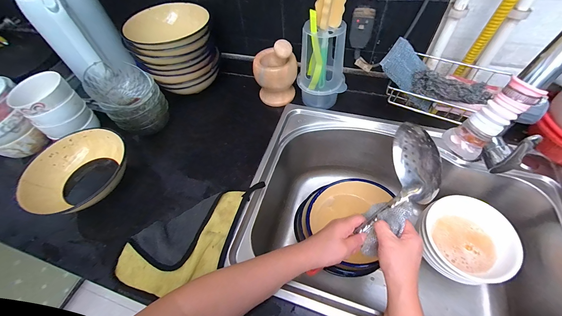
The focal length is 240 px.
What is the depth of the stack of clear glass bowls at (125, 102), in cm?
55.1
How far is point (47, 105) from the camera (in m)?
0.487
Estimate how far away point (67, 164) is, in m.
0.451
